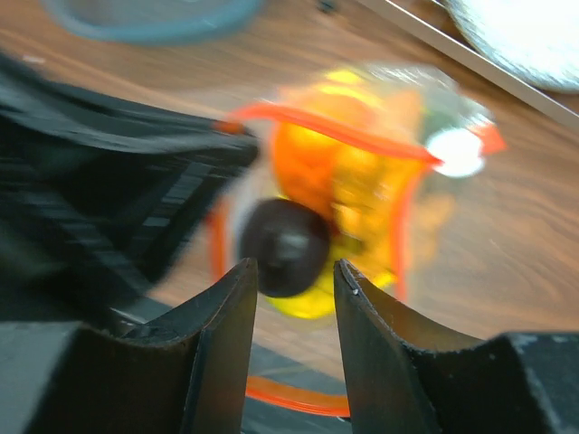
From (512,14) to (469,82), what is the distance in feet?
0.228

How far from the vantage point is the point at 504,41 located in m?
0.337

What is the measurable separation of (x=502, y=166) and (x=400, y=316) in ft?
1.197

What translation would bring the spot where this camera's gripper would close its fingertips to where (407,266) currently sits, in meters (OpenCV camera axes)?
(0.123, 0.030, 0.242)

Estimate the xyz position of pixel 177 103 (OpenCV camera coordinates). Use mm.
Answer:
(-142, -142, 421)

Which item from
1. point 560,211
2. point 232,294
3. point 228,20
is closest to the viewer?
point 232,294

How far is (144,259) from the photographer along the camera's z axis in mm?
125

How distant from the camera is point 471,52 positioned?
1.080 ft

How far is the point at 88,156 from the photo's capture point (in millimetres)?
100

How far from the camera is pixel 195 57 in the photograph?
16.53 inches

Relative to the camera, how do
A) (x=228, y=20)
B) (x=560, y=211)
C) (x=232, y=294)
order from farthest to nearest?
1. (x=560, y=211)
2. (x=228, y=20)
3. (x=232, y=294)

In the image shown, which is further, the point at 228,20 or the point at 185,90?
the point at 185,90

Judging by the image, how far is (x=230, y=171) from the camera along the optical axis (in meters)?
0.147

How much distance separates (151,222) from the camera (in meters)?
0.125

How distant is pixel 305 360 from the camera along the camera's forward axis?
0.402 m

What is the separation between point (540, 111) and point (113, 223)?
0.433 m

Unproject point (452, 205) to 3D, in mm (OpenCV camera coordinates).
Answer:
(170, -18, 387)

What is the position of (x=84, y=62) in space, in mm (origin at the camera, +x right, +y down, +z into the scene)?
(-263, -198, 435)

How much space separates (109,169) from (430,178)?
1.149 feet

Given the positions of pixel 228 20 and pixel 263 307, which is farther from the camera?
pixel 263 307

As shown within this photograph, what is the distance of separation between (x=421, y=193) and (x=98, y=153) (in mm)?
349

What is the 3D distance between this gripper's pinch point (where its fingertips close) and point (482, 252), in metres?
0.310

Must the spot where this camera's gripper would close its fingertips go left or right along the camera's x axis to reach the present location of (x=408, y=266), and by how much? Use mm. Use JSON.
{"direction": "right", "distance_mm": 124}

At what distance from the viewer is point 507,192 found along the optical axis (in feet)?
1.251

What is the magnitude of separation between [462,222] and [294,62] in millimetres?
261

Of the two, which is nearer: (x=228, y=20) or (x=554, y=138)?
(x=228, y=20)

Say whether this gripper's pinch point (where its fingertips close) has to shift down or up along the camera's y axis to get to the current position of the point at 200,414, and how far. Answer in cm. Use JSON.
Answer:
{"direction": "down", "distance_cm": 1.9}
